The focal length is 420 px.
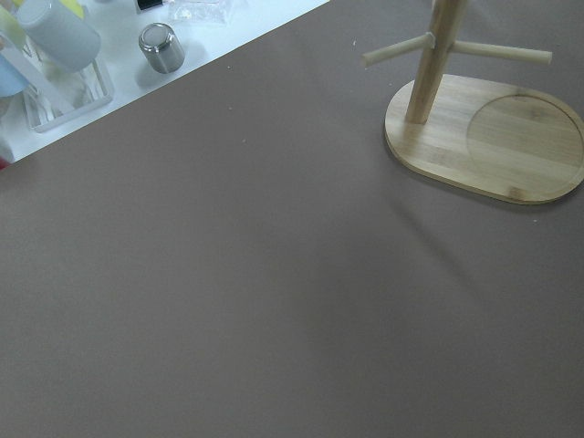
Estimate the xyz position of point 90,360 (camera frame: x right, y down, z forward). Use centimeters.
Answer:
(-20.7, 14.3, 43.4)

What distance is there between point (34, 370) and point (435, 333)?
1.340ft

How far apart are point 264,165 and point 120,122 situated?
19.4cm

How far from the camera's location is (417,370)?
15.76 inches

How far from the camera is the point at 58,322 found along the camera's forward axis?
451mm

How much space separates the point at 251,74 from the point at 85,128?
21.9 cm

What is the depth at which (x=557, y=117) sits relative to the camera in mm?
463

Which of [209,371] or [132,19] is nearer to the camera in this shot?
[209,371]

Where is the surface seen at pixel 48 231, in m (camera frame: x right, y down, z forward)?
(-0.281, 0.011, 0.488)

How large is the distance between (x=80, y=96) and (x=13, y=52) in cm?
12.8

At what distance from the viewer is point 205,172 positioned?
493 millimetres

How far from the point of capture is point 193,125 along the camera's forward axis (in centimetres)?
51.6

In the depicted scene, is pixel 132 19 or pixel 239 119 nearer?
pixel 239 119

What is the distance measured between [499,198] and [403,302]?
151mm

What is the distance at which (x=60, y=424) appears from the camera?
0.416m

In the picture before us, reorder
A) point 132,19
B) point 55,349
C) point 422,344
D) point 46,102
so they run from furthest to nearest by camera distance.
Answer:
1. point 132,19
2. point 46,102
3. point 55,349
4. point 422,344

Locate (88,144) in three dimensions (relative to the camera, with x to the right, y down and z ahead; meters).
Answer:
(-0.250, -0.095, 0.522)

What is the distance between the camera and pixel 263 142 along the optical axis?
0.498 m

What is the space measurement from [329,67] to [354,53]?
37 millimetres

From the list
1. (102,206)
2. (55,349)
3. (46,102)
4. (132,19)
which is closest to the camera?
(55,349)

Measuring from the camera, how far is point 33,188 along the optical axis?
1.671ft

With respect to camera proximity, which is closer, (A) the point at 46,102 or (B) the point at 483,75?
(B) the point at 483,75

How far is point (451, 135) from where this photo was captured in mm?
468
